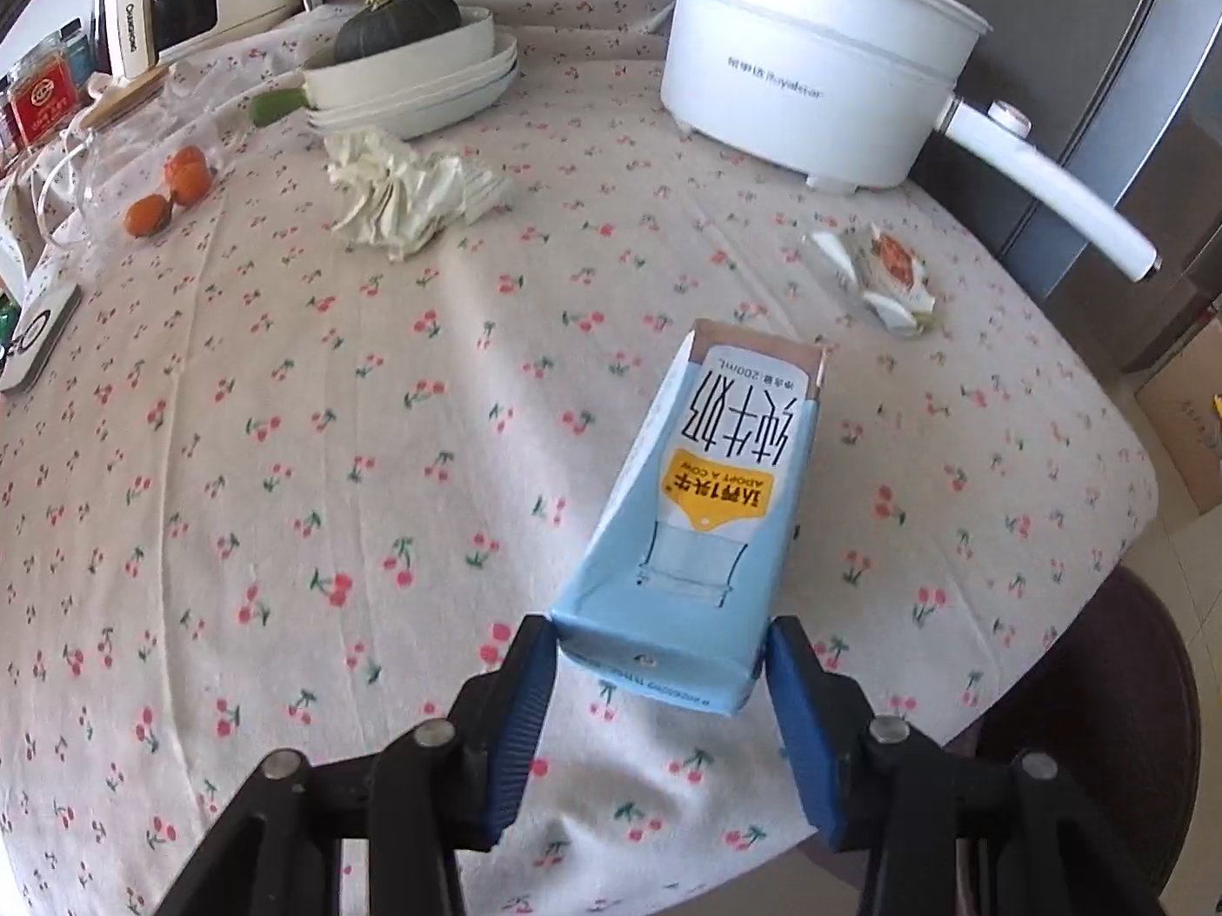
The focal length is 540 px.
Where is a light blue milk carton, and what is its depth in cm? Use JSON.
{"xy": [664, 602], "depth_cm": 11.3}
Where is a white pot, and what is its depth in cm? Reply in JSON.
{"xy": [824, 64], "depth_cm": 23.7}
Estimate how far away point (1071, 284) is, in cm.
38.4
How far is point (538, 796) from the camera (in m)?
0.13
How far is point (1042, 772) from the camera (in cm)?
6.0
